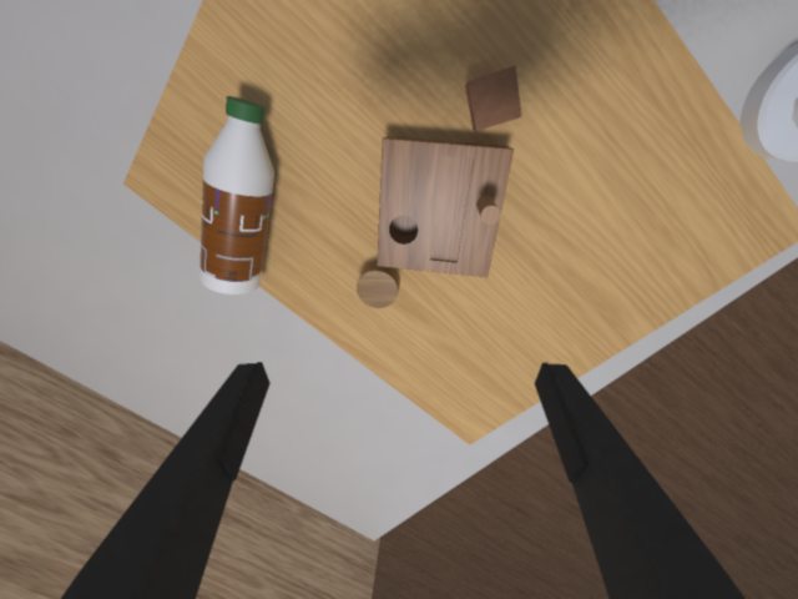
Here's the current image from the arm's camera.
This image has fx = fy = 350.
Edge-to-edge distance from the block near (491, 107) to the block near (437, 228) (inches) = 0.4
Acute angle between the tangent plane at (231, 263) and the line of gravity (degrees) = 66
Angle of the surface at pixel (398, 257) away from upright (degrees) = 90
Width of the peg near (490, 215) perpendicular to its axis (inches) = 0.6
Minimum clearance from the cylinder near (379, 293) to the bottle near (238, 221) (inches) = 4.0
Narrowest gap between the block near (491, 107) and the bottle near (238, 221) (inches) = 6.8
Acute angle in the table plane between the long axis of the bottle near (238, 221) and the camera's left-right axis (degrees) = 73
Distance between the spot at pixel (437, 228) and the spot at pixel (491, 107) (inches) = 4.2
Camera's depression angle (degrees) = 62
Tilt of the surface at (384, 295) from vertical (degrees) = 90
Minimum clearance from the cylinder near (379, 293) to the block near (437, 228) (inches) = 0.3
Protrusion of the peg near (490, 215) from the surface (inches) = 1.6
